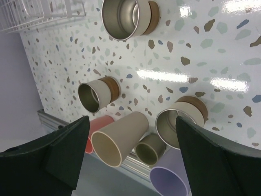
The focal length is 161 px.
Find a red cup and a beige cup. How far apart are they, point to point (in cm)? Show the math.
Red cup: at (97, 122), depth ≈ 45.0 cm
Beige cup: at (118, 138), depth ≈ 31.5 cm
Offset across the image ≈ 7.2 cm
Depth offset = 45.0 - 31.5 = 13.5 cm
Distance = sqrt(offset across the image^2 + depth offset^2) = sqrt(7.2^2 + 13.5^2) = 15.3 cm
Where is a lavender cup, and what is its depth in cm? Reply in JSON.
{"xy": [171, 182], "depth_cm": 33.1}
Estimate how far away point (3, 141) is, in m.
0.723
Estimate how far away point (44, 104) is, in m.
0.755
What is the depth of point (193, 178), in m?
0.105
